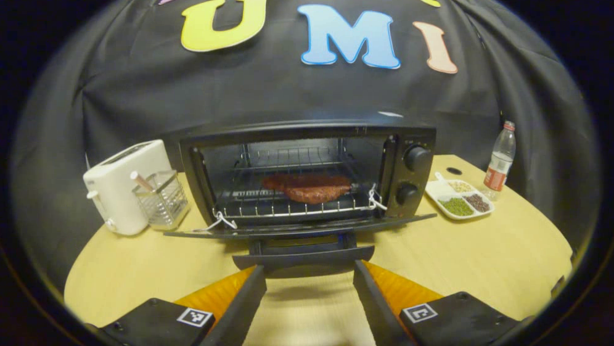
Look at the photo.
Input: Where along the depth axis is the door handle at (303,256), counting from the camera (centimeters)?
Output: In camera coordinates, the door handle at (303,256) has a depth of 14.5cm.
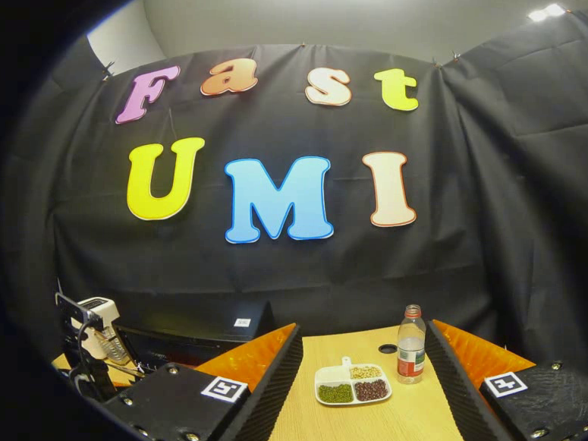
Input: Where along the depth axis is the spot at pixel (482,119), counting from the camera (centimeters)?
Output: In camera coordinates, the spot at pixel (482,119) has a depth of 68.1cm.
